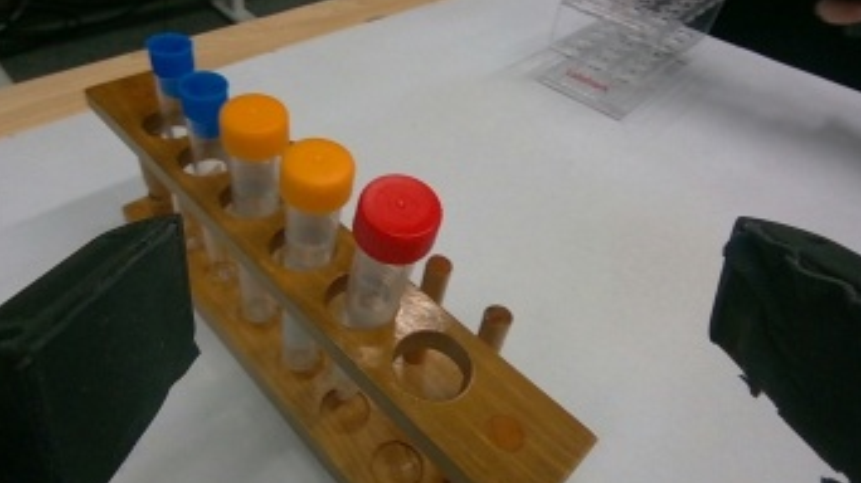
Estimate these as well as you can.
Q1. In this image, is the orange cap at x=315, y=174 narrower than 0.83 centimeters?
A1. No

Q2. Tell me the width of the red cap at x=399, y=210 in the real world.
A2. Probably around 2.0 centimeters.

